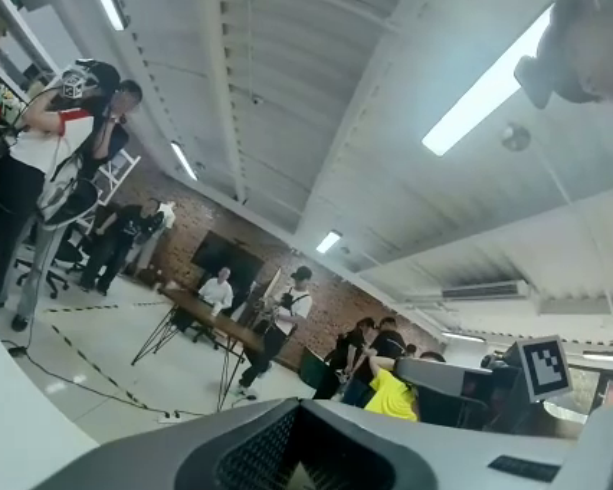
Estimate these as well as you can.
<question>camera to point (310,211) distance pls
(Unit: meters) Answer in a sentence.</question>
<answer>It's 3.77m away.</answer>
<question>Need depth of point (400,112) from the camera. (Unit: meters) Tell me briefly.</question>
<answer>Somewhere near 1.69m.</answer>
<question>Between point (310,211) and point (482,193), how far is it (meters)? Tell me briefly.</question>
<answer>Looks like 2.55m.</answer>
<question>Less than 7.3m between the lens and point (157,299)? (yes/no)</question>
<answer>yes</answer>
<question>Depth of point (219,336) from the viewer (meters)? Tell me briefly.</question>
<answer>3.37m.</answer>
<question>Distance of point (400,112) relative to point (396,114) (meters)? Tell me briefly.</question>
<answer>About 0.04m.</answer>
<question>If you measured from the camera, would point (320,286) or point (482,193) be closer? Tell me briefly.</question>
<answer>Should be point (482,193).</answer>
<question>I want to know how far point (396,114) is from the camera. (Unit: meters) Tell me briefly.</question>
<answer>Roughly 1.73m from the viewpoint.</answer>
